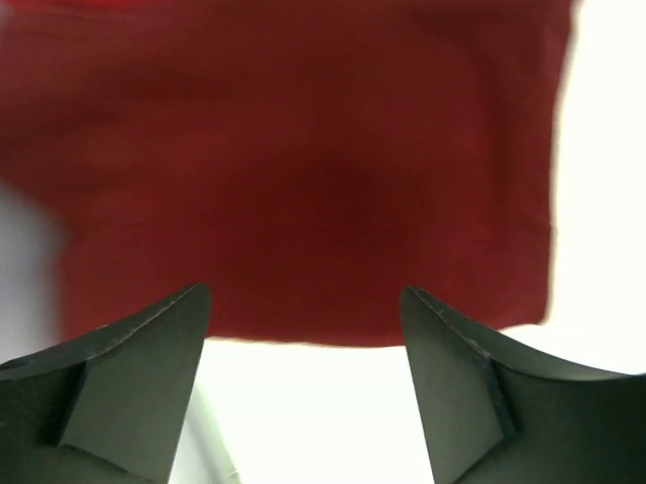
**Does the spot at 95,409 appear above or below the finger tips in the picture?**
below

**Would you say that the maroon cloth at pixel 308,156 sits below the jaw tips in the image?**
no

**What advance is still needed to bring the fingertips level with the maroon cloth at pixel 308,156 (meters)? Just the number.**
0.088

